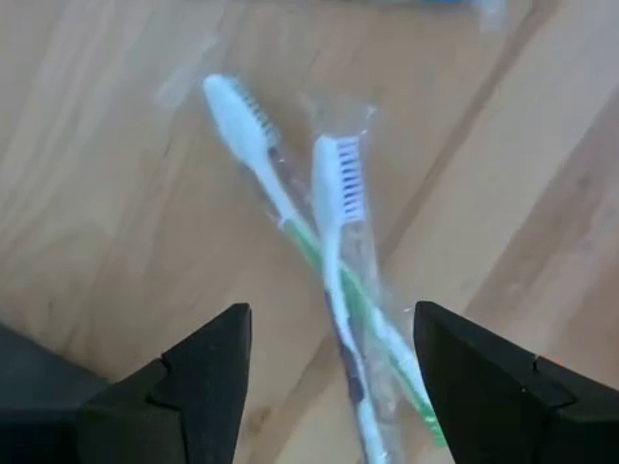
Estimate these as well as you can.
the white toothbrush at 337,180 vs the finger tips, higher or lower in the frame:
higher
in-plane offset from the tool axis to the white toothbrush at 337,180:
0.2 in to the right / 1.0 in up
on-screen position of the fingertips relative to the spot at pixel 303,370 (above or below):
above
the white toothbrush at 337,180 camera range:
5.6 in
